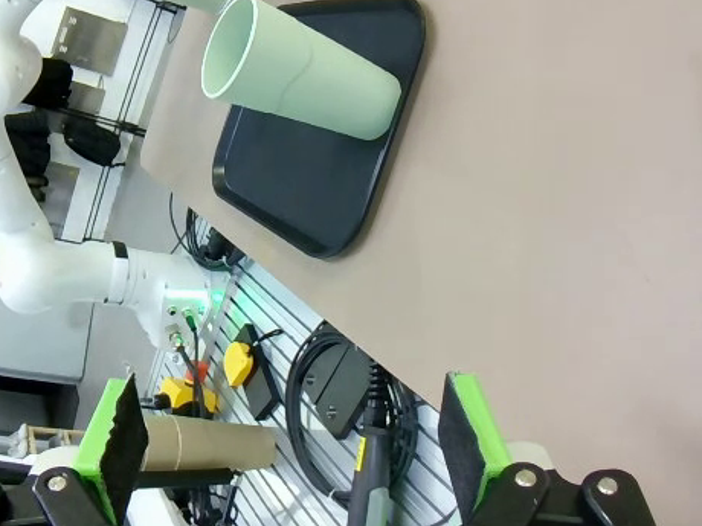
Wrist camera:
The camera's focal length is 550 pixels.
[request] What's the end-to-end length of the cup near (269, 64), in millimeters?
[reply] 169 millimeters
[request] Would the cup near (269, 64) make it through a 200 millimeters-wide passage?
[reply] Yes
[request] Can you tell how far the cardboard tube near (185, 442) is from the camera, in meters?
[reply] 0.690 meters
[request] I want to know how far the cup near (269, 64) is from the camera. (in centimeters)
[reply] 39.1 centimeters
